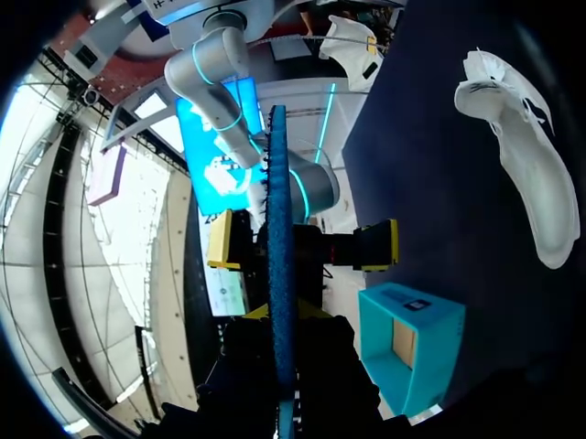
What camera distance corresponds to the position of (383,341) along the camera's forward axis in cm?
57.4

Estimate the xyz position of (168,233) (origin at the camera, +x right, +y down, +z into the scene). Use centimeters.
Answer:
(-353.3, 27.6, 476.2)

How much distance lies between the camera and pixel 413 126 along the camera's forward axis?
14.10 inches

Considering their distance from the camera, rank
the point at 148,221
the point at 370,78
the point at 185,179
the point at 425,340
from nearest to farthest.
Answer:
the point at 425,340, the point at 370,78, the point at 148,221, the point at 185,179

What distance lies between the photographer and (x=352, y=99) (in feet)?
7.157

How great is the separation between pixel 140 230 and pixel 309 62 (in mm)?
5126

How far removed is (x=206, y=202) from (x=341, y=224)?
3.149m

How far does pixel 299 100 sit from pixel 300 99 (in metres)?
0.031

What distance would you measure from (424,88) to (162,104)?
3193mm

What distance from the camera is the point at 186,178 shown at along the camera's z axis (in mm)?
5493

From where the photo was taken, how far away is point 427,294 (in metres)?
0.381

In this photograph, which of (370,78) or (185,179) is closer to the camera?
(370,78)

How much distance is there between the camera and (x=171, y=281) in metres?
4.610

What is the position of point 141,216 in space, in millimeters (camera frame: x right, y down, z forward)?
(-3918, -204, 3969)

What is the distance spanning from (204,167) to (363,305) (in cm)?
142.9

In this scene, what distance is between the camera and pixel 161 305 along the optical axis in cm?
414.9

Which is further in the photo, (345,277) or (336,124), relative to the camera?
(345,277)

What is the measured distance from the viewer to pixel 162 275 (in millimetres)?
4417

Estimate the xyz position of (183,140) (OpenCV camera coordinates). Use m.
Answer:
(-0.856, -0.667, 1.268)

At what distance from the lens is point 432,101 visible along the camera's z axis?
261 mm

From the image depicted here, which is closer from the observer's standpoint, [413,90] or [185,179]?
[413,90]

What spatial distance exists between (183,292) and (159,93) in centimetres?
504.2

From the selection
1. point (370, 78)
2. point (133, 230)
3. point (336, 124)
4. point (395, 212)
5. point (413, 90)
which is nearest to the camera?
point (413, 90)
